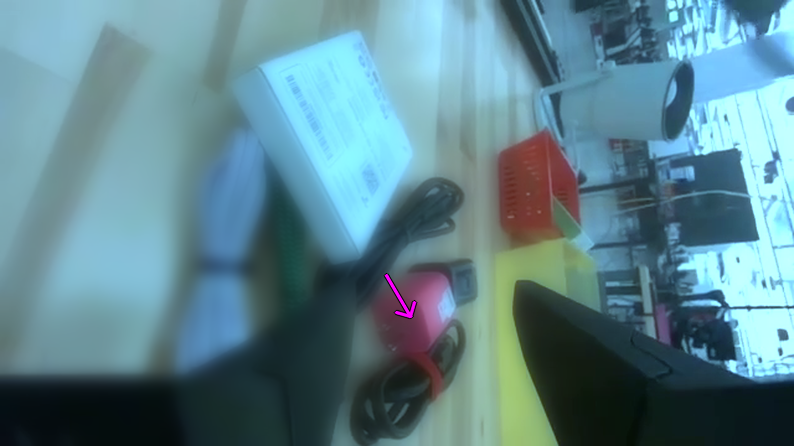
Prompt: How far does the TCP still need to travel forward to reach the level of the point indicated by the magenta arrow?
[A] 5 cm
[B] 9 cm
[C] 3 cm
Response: [B]

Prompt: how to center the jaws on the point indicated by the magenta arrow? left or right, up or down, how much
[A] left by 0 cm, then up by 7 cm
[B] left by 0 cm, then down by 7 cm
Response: [B]

